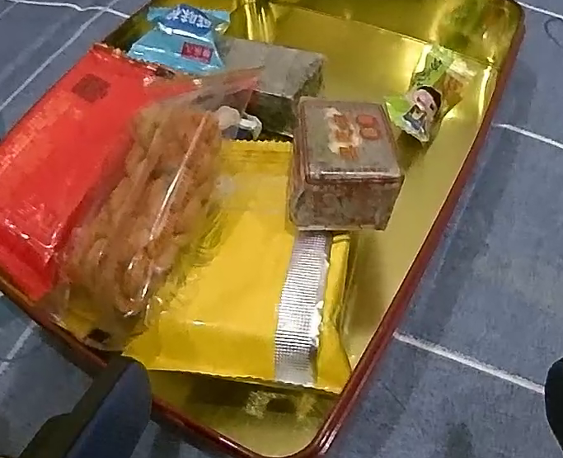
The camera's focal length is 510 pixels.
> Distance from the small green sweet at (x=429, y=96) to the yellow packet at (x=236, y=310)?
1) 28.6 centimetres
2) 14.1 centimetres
2)
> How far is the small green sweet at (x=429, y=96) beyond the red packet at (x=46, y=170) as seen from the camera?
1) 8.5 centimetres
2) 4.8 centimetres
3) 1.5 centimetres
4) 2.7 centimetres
2)
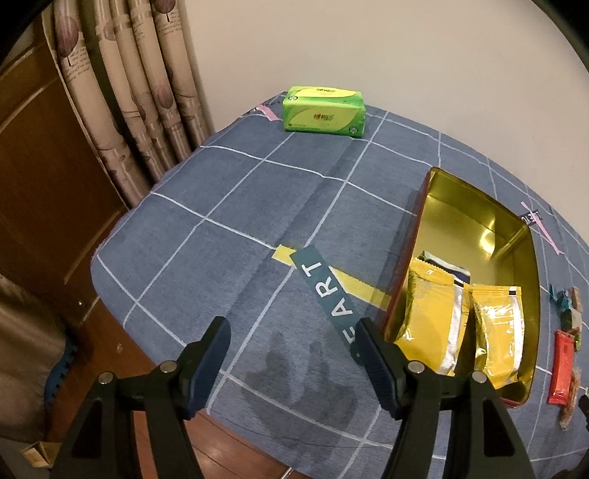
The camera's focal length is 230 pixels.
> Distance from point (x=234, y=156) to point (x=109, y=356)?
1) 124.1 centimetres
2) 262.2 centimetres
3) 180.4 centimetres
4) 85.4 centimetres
4)
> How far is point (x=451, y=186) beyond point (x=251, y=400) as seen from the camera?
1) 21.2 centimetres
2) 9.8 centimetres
2)
